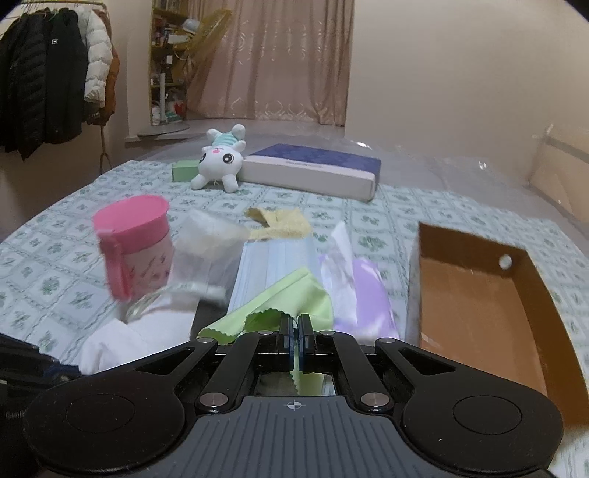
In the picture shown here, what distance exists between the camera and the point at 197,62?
5.976 ft

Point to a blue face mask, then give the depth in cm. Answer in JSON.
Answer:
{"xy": [272, 264], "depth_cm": 31.1}

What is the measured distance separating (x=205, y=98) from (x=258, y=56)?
1.957 ft

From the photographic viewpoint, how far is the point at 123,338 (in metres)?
0.19

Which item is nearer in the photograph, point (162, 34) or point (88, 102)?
point (88, 102)

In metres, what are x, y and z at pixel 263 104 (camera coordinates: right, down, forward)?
(-0.243, -1.229, 2.011)

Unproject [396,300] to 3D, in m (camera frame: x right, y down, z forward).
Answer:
(0.139, 0.062, 0.351)

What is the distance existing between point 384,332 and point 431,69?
1.47m

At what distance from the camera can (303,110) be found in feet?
6.60

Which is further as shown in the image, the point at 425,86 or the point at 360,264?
the point at 425,86

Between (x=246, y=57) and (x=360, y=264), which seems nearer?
(x=360, y=264)

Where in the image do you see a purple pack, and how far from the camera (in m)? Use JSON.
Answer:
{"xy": [364, 294], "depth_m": 0.258}

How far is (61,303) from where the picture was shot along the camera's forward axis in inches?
11.62

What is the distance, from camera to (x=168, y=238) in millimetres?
282

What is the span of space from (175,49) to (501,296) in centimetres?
214.4

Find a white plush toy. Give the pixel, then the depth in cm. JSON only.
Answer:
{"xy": [221, 158], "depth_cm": 63.3}

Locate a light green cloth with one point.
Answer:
(291,294)

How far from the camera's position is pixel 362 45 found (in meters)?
1.07

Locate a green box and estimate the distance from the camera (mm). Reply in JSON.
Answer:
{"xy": [184, 171], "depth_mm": 698}

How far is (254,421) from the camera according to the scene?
5.0 centimetres

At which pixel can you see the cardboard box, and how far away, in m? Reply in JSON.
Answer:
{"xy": [478, 305], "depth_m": 0.334}

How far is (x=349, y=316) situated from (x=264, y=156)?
0.61 metres

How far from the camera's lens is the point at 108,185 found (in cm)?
67.5
